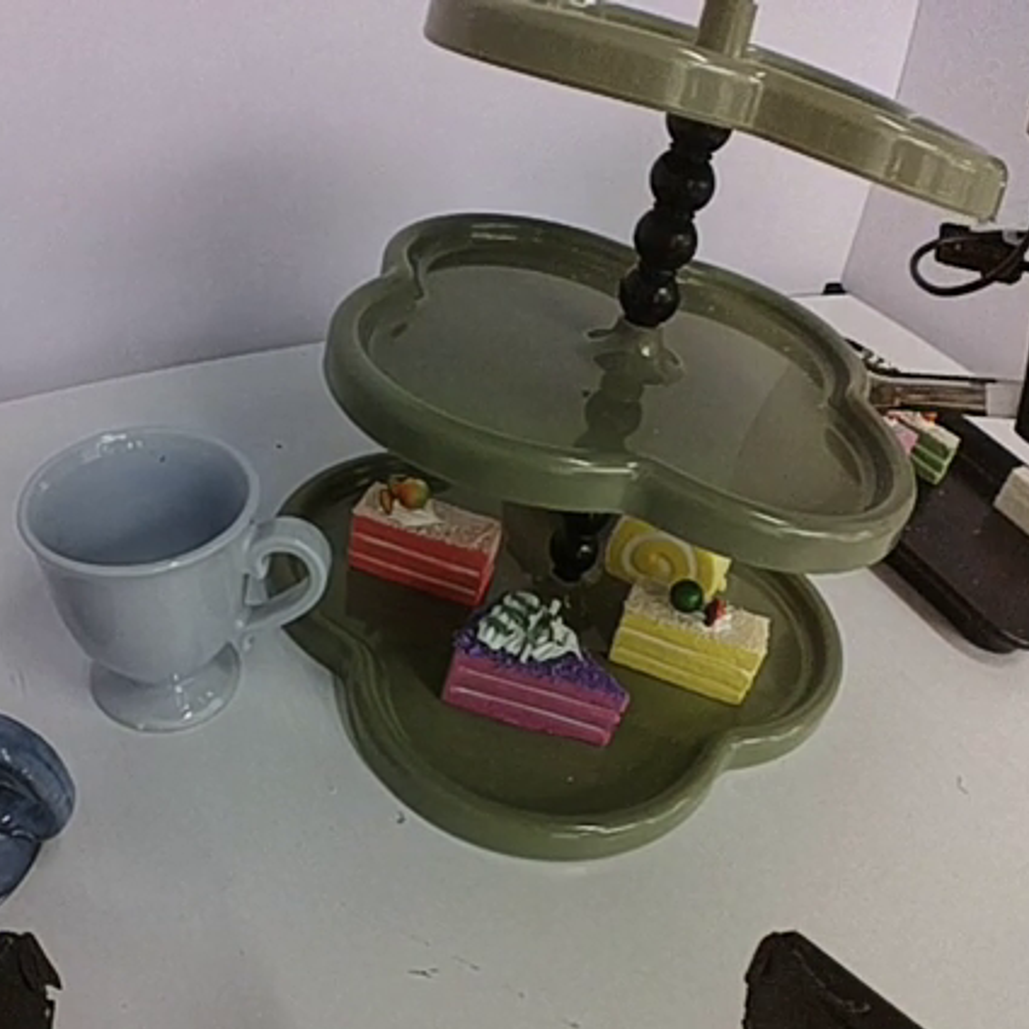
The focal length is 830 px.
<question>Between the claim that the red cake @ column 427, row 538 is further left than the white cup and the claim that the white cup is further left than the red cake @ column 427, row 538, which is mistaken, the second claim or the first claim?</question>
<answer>the first claim</answer>
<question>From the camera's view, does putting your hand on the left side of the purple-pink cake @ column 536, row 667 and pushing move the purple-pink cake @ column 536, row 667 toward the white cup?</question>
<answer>no</answer>
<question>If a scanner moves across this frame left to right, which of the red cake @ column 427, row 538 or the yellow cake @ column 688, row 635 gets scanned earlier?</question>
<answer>the red cake</answer>
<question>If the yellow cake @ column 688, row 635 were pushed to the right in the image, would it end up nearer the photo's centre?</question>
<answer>no</answer>
